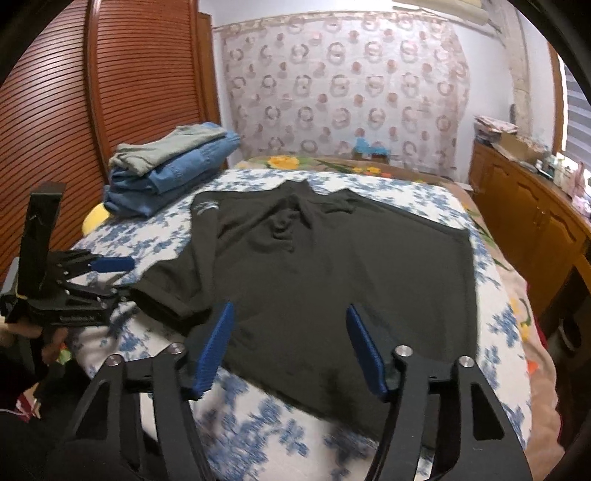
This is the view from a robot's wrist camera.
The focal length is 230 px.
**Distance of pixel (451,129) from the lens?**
about 139.9 cm

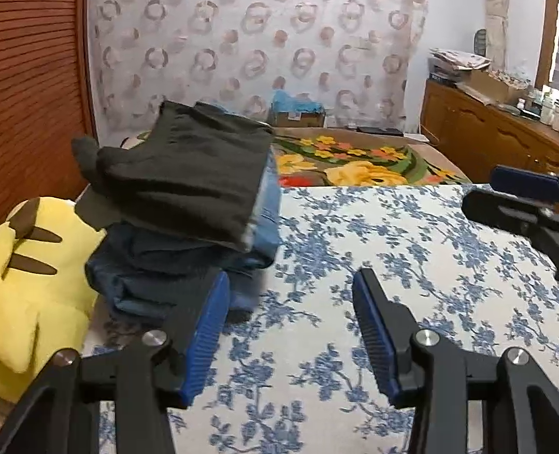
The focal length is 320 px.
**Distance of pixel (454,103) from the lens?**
about 176.2 cm

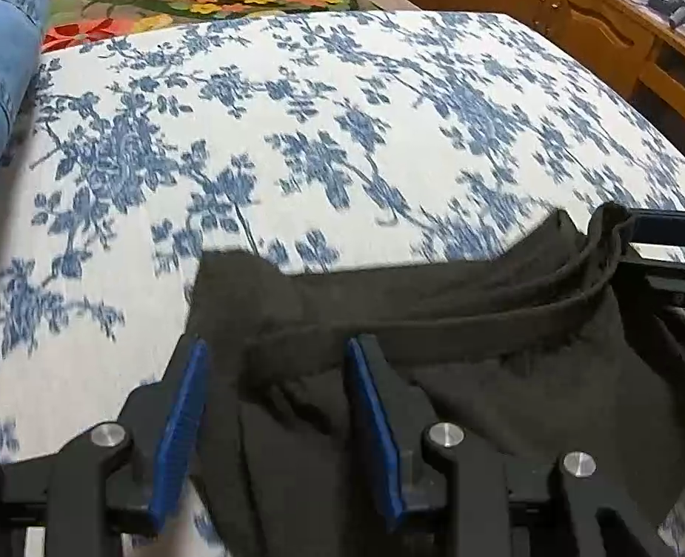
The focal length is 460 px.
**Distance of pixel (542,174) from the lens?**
about 25.5 cm

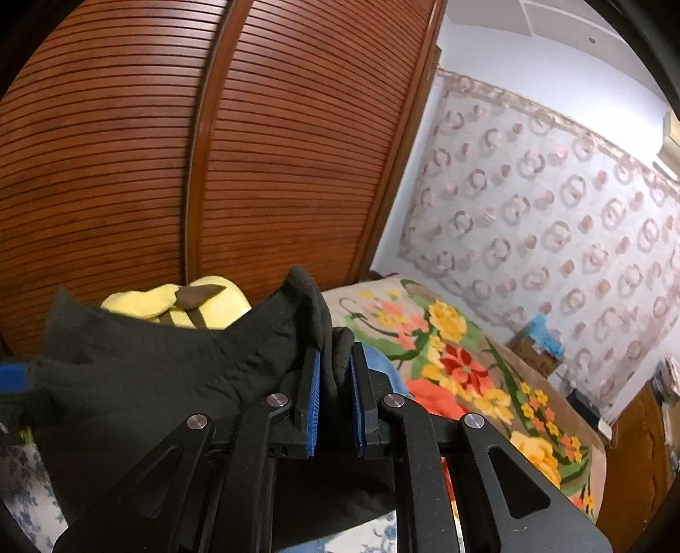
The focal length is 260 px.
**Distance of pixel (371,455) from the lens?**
about 6.1 cm

